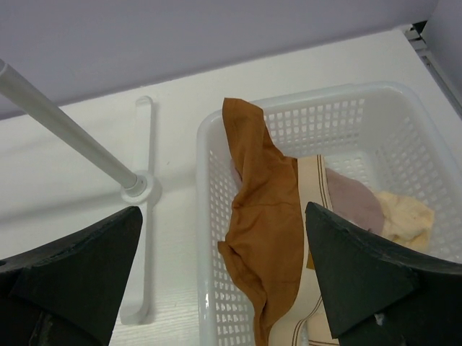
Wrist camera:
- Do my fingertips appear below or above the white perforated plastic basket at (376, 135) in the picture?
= below
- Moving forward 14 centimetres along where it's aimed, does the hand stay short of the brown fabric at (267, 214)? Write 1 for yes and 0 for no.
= 0
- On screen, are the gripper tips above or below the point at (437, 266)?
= above
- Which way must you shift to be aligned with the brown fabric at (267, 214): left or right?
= right
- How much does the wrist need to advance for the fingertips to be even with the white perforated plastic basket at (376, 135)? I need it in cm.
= 20.2
